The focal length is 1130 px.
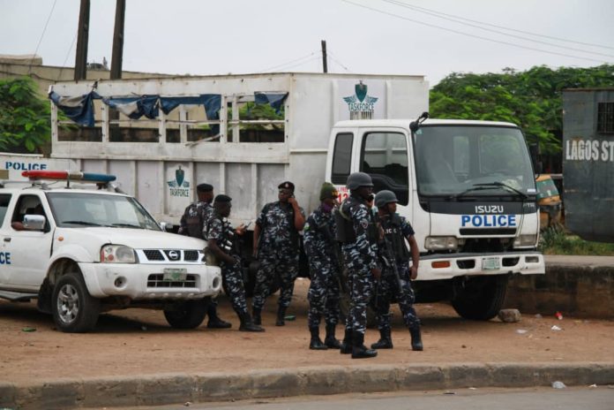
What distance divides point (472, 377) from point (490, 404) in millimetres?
1025

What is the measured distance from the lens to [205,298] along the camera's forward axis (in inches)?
506

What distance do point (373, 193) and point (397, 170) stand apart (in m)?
0.39

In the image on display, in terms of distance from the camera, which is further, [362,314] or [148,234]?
[148,234]

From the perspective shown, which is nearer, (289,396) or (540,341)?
(289,396)

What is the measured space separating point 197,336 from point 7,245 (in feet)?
8.65

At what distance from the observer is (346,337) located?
35.4 feet

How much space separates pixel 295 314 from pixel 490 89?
25.0 m

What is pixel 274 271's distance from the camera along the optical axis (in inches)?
534

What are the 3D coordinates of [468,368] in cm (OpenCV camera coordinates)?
(141, 142, 980)

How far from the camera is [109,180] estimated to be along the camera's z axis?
14.2 meters

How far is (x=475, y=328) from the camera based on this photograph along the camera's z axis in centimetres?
1397

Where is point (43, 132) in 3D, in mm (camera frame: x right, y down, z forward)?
(-6561, -1791, 28078)

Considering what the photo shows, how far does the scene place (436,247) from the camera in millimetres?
12922

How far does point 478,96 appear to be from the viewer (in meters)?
37.2

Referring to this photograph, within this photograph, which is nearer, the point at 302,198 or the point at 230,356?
the point at 230,356

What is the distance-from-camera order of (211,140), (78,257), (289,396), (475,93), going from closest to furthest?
(289,396)
(78,257)
(211,140)
(475,93)

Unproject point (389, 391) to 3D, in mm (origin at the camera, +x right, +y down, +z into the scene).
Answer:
(694, 1570, 9484)

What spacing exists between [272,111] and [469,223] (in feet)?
17.6

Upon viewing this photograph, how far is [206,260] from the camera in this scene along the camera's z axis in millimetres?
12648

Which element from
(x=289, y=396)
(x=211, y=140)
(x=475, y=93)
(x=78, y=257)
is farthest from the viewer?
(x=475, y=93)

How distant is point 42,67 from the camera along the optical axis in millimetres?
46250

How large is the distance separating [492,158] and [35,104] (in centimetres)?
1863
